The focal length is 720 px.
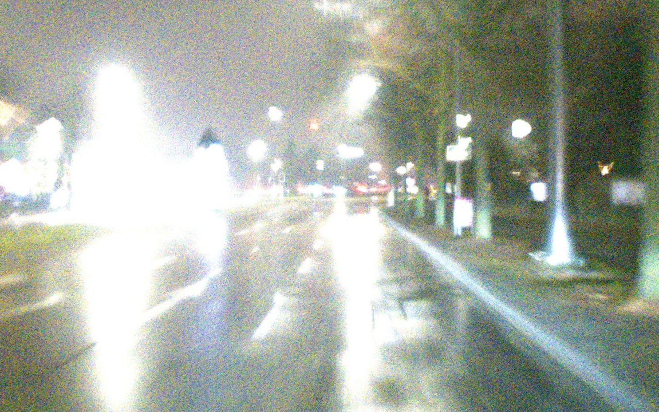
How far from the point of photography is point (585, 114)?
2807 cm

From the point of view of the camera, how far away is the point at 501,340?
25.5 feet

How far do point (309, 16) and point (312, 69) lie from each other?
2363 cm

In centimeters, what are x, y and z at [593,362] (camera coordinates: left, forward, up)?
(-226, 603, -127)

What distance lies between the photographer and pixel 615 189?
28.0 meters

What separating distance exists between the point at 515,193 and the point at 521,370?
33.2 metres

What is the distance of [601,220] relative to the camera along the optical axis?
29112 mm

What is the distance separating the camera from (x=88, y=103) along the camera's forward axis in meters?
59.5

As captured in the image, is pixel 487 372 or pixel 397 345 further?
pixel 397 345

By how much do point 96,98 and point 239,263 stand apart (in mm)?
47358

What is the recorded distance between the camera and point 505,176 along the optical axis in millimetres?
40818

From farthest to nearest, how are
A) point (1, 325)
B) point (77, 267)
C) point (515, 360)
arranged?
1. point (77, 267)
2. point (1, 325)
3. point (515, 360)

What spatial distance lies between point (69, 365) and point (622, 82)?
2457 centimetres

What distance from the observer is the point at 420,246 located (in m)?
20.8

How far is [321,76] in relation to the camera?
36096mm

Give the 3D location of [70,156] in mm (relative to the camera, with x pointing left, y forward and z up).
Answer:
(20618, 58420, 3814)

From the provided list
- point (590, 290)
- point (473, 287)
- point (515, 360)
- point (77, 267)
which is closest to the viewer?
point (515, 360)

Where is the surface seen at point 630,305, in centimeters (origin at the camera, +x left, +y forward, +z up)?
(-353, 826, -111)

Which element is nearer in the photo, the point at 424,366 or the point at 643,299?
the point at 424,366

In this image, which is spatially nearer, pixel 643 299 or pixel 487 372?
pixel 487 372

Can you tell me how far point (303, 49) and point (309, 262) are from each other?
4.89 metres

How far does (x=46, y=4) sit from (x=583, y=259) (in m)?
11.3

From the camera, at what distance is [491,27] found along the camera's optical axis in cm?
1824
